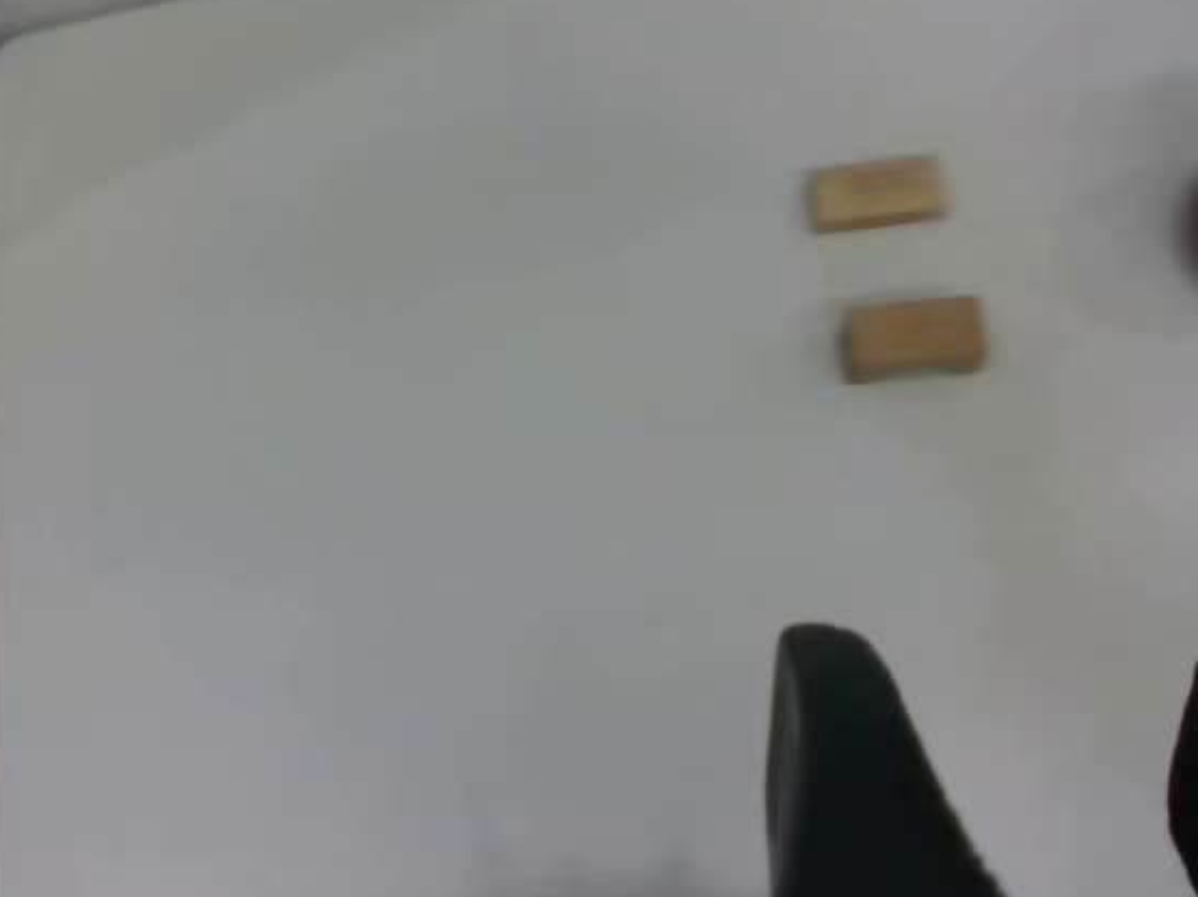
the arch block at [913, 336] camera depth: 24.0 inches
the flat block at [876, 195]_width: 1.3 inches
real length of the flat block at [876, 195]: 2.5 inches
